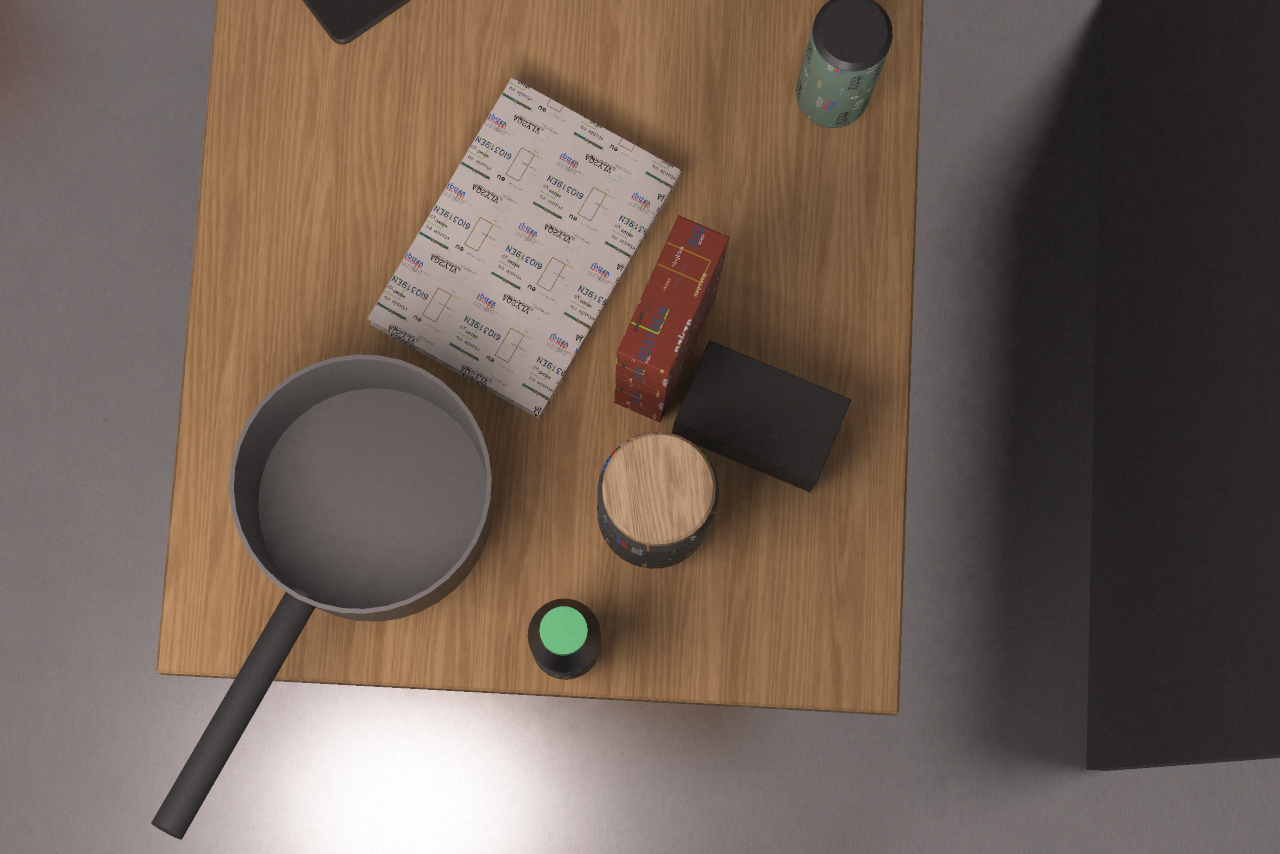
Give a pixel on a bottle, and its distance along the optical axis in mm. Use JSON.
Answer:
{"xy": [564, 638], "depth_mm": 1414}

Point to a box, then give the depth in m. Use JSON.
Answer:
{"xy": [760, 416], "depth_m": 1.520}

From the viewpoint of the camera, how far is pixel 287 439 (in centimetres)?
155.9

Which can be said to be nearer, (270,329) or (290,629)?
(290,629)

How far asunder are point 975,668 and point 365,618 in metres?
0.923

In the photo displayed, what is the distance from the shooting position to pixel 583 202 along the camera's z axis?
1.576 metres

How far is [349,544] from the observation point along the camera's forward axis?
5.078 feet

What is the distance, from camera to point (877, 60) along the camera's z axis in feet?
4.858

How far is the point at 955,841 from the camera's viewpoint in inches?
87.88

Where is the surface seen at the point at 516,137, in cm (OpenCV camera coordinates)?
(-8.7, -20.3, 158.3)

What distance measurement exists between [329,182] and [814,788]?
3.027ft

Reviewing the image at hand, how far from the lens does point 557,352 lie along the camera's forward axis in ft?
5.112

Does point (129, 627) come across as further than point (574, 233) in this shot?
Yes

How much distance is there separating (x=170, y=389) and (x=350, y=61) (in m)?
0.767

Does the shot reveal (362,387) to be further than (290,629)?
Yes

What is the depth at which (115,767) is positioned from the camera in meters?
2.227

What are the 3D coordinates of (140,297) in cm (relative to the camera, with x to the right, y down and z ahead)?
(-51.1, -13.3, 230.7)

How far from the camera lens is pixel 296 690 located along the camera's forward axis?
2244 millimetres

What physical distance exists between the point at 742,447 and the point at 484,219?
244mm
